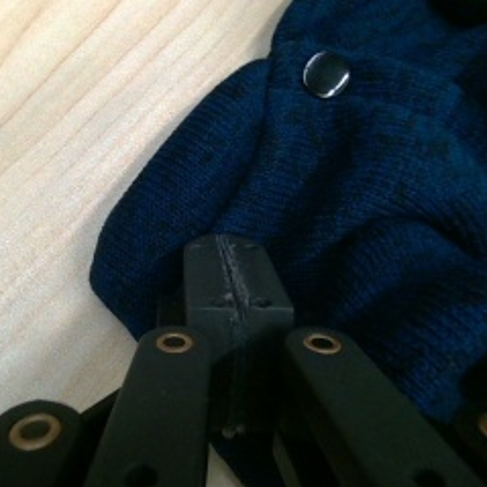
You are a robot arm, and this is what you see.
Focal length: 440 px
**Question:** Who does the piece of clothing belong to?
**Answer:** The photo can't tell us who owns it.

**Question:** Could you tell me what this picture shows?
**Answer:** A dark gripper with brass-colored ringed joints is closed at a piece of dark blue knit fabric with a shiny round button, lying on a pale wood-grain surface.

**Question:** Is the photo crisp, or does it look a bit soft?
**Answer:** It looks a bit soft and low in resolution.

**Question:** Set the gripper width for the shiny metal snap button at (x=327, y=72): how wide is it? No need to be exact.
**Answer:** Approx. 1 cm

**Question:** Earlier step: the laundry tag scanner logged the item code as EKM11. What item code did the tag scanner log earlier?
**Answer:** EKM11

